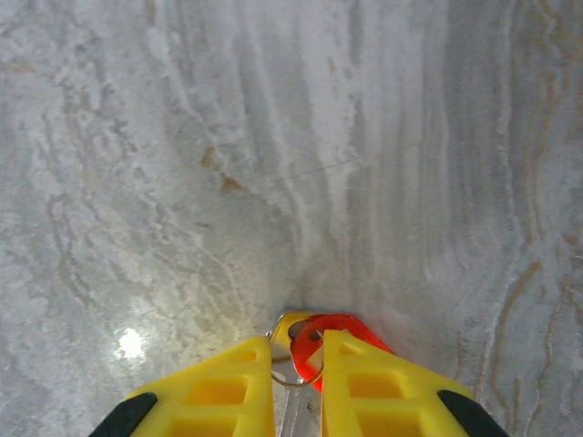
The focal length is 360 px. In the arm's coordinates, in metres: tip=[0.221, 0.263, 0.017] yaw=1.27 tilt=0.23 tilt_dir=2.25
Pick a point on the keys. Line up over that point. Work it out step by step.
Keys: at (343, 328)
Where the gripper would land: (295, 350)
Offset right in the image ≈ 0.013 m
Offset up in the image ≈ 0.006 m
Image right, in the arm's axes = (cos(yaw), sin(yaw)) = (cos(1.27), sin(1.27)) = (0.296, 0.955)
Image up, in the arm's axes = (-sin(yaw), cos(yaw)) = (-0.955, 0.296)
Move = offset right × image right + offset up × image up = 0.013 × (0.296, 0.955) + 0.006 × (-0.955, 0.296) = (-0.002, 0.014) m
New position = tip + move = (0.221, 0.263) + (-0.002, 0.014) = (0.219, 0.277) m
Length of the move = √((-0.002)² + 0.014²) = 0.014 m
Already lined up (within 0.02 m)? 0.014 < 0.02, so yes
